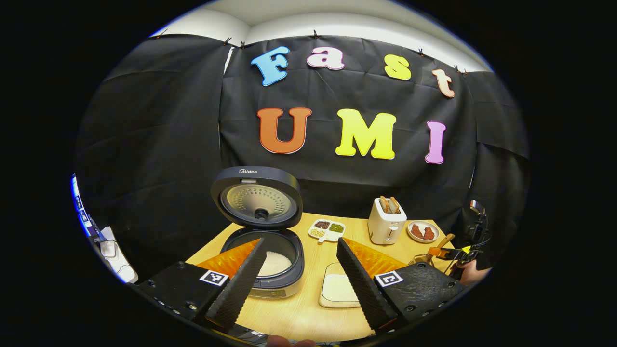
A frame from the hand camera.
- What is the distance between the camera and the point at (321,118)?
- The camera is 30.7 in from the point at (321,118).
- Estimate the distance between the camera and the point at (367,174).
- 32.5 in.
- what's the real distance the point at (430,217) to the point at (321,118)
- About 39.7 in, straight-line.
